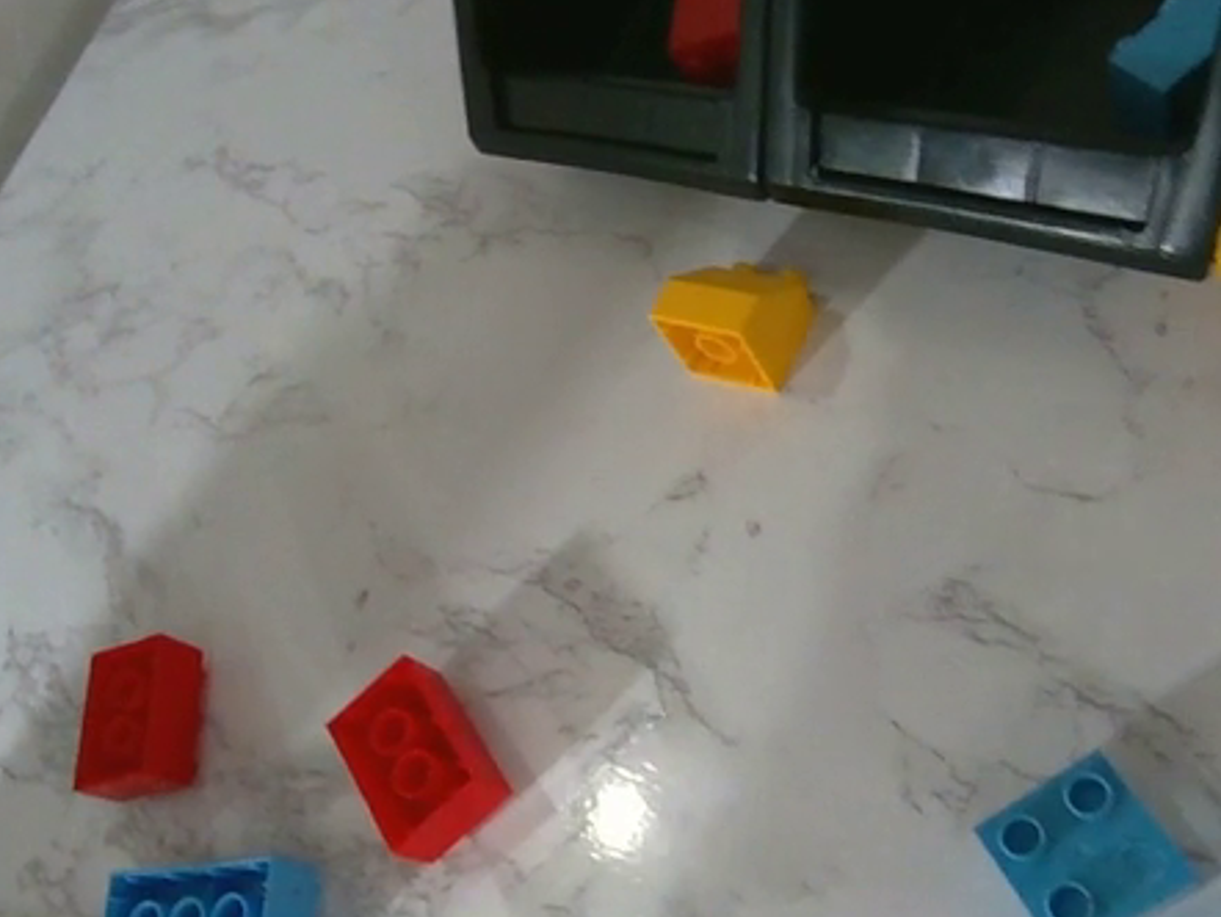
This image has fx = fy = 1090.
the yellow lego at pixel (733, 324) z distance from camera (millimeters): 292
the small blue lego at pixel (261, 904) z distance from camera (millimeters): 300
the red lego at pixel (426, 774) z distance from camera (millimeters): 296
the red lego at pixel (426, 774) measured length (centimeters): 5.0
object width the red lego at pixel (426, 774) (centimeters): 3.5
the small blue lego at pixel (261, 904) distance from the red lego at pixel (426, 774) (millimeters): 60
